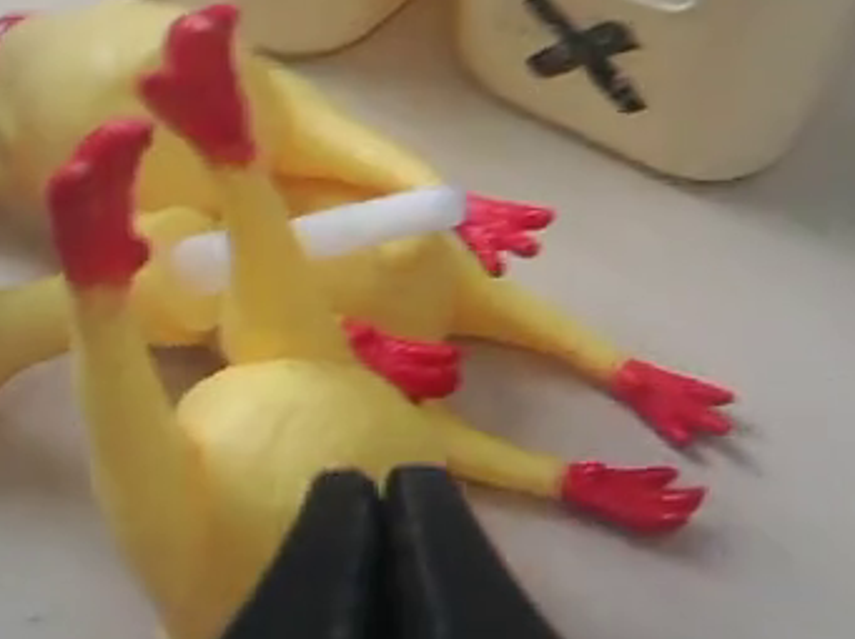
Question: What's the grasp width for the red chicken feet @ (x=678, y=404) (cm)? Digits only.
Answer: 2.2

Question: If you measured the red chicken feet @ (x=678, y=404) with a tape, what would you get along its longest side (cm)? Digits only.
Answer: 4.4

